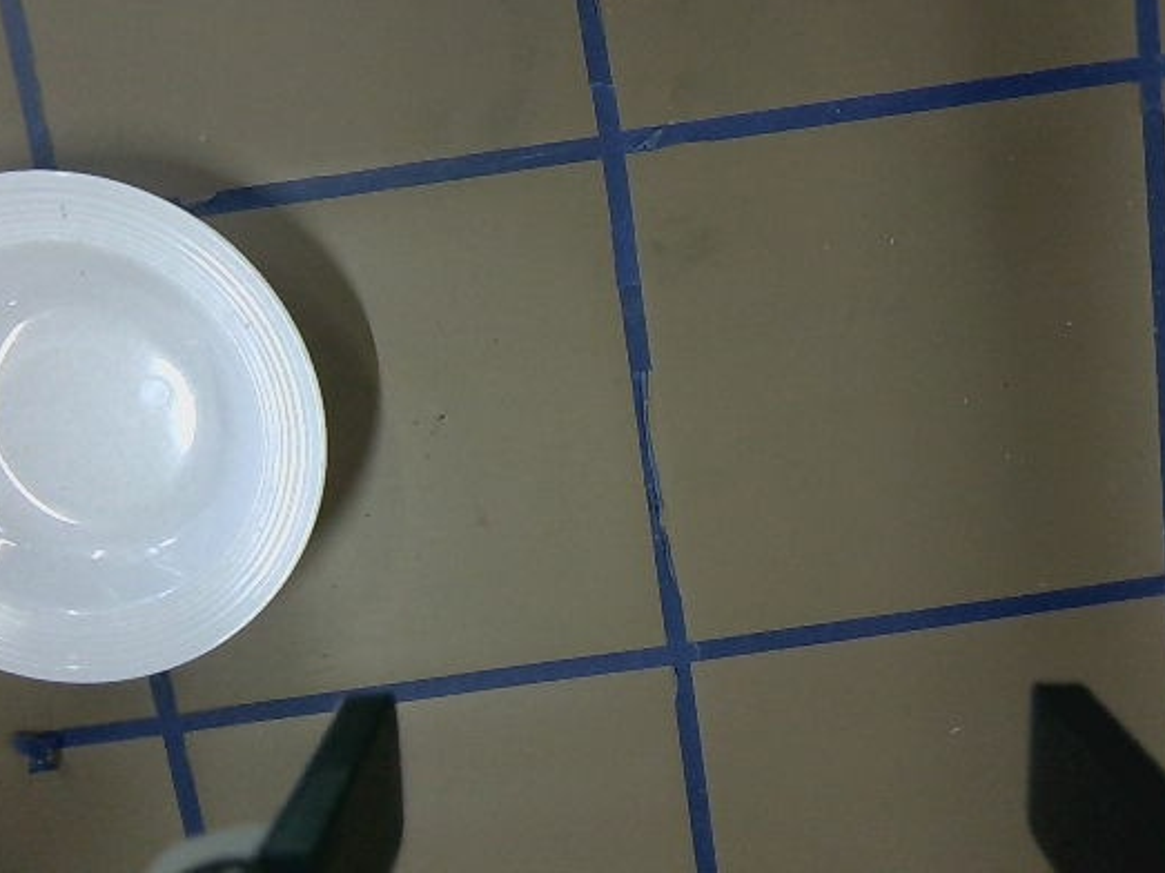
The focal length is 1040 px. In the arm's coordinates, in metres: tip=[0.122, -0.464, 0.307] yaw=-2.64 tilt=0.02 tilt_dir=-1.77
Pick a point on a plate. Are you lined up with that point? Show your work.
Plate: at (119, 410)
Going straight down, the gripper lands at: (650, 397)
Offset right in the image ≈ -0.240 m
Offset up in the image ≈ 0.001 m
Image right, in the arm's axes = (cos(yaw), sin(yaw)) = (cos(-2.64), sin(-2.64)) = (-0.877, -0.481)
Image up, in the arm's axes = (-sin(yaw), cos(yaw)) = (0.481, -0.877)
Move = offset right × image right + offset up × image up = -0.240 × (-0.877, -0.481) + 0.001 × (0.481, -0.877) = (0.211, 0.115) m
New position = tip + move = (0.122, -0.464) + (0.211, 0.115) = (0.333, -0.349) m
Distance to move = √(0.211² + 0.115²) = 0.240 m
Lined up (within 0.02 m)? 0.240 ≥ 0.02, so no
